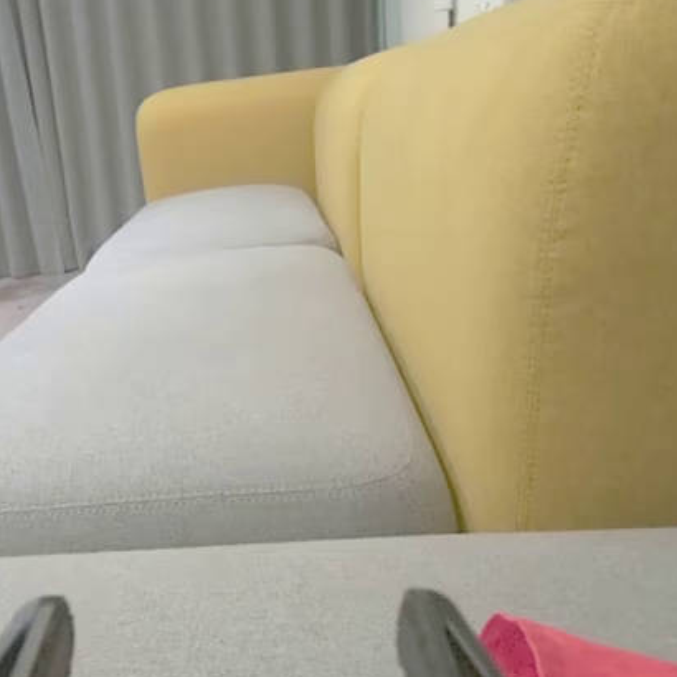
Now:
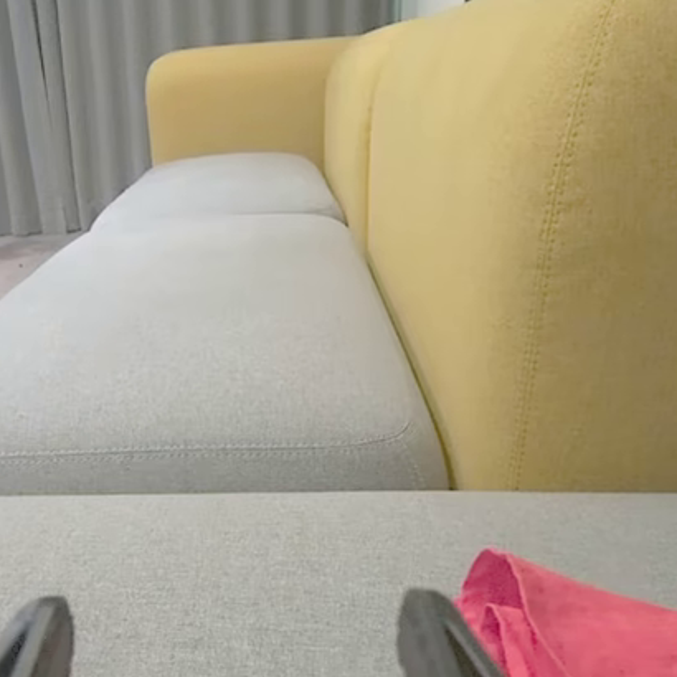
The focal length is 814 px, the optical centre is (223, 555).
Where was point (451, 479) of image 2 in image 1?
[458, 516]
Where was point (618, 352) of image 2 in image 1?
[625, 381]
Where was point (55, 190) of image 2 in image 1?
[51, 231]
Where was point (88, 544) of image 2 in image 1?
[77, 612]
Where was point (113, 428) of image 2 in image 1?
[106, 479]
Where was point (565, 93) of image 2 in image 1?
[555, 118]
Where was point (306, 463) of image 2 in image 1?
[306, 506]
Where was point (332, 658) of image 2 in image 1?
out of view
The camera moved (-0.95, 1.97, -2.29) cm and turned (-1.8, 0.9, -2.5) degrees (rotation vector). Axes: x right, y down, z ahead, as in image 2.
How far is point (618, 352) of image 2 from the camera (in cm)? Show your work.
In image 1: (625, 381)
Lens distortion: small
With the camera's turn undone = (625, 381) rotated by (1.8, -0.9, 2.5) degrees = (620, 373)
Shift in y = 373 - 352 = 21 px
Pixels from centre = 373 - 555 = -182 px
Depth = (focal length × move down - pixels from centre × move ahead) / shift = (814 × 1.97 - (-182) × (-2.29)) / 21 = (1603.58 - 416.78) / 21 = 1186.8 / 21 = 56.5 cm
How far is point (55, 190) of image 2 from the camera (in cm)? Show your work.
In image 1: (51, 231)
Lens distortion: small
With the camera's turn undone = (51, 231) rotated by (1.8, -0.9, 2.5) degrees = (50, 192)
Shift in x = 50 - 55 = -5 px, too small to triangulate
Depth ≈ 362.8 cm
